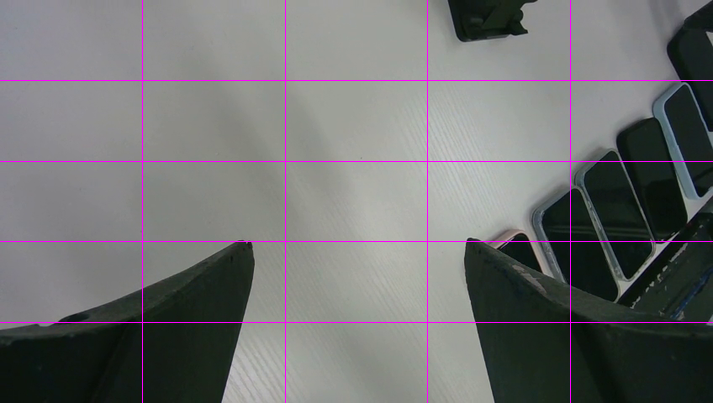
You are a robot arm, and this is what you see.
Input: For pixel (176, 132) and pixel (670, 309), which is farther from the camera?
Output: Pixel (670, 309)
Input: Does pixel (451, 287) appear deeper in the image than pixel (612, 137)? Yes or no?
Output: No
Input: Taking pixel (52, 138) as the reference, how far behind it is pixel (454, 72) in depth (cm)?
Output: 12.2 centimetres
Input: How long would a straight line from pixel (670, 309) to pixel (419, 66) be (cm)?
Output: 45.4 centimetres
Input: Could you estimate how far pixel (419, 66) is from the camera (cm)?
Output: 33.0 centimetres
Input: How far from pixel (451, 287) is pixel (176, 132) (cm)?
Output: 26.1 centimetres
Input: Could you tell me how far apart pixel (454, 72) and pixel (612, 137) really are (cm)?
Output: 23.5 centimetres
